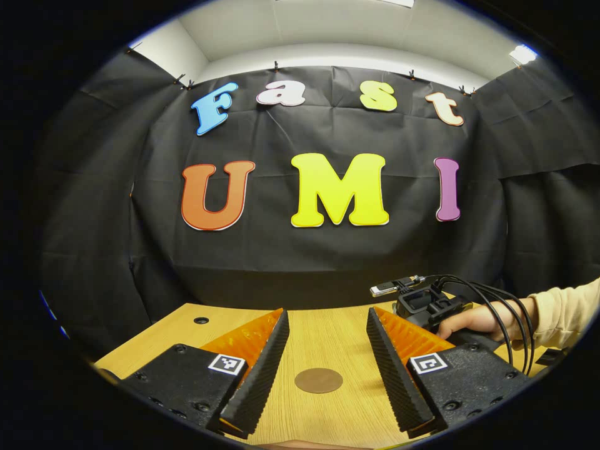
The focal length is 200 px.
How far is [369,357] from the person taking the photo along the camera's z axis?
334mm

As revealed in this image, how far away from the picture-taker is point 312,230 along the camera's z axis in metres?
0.67

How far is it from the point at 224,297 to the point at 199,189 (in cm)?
45.4

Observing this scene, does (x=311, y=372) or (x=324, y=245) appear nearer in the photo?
(x=311, y=372)

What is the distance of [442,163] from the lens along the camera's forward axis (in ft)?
2.17

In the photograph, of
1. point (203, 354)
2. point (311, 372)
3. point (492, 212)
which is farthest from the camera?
point (492, 212)

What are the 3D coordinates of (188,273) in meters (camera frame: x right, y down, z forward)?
(-0.419, 0.195, 0.639)

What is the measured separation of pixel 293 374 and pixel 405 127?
1063 millimetres

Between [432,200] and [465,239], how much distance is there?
0.847ft

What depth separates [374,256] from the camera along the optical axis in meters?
0.66

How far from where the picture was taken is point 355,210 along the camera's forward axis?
67.1cm

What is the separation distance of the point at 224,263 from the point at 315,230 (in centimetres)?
34.0

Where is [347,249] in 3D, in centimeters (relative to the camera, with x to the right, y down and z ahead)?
(16.1, 9.6, 66.1)

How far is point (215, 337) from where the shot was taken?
1.409ft

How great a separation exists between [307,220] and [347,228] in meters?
0.14

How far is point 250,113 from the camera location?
72.1 cm

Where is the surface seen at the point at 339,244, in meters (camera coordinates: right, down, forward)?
(0.134, 0.076, 0.664)

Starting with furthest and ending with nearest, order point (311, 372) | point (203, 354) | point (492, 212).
point (492, 212) → point (311, 372) → point (203, 354)

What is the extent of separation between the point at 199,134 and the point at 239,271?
66.2cm

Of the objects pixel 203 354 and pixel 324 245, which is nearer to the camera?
pixel 203 354

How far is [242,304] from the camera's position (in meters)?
0.65

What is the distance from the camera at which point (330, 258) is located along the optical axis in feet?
2.17

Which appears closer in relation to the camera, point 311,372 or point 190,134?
point 311,372
